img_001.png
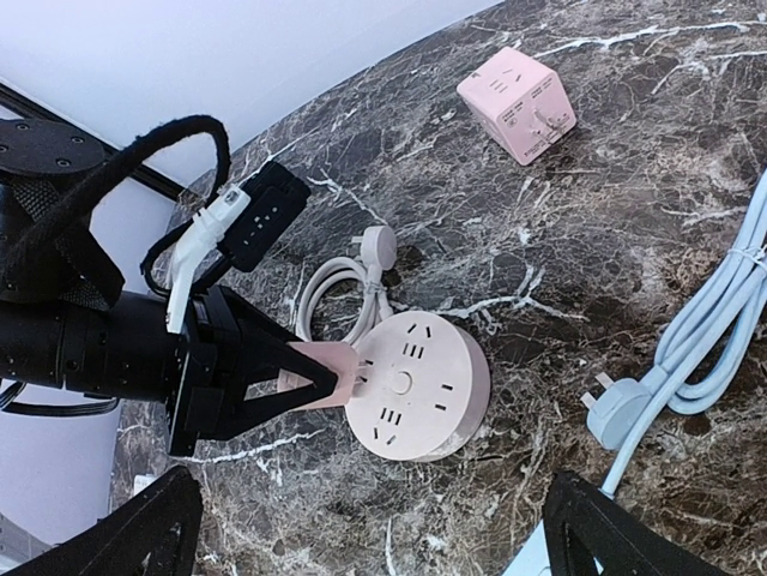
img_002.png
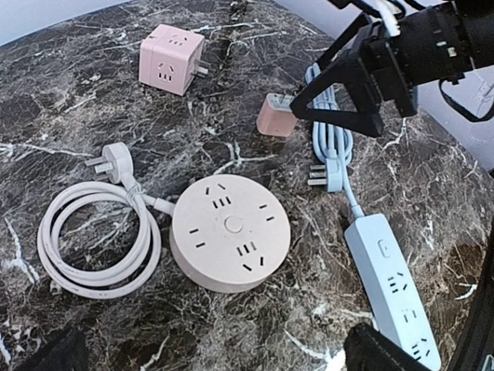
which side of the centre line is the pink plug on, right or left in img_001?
Right.
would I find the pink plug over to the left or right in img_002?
Left.
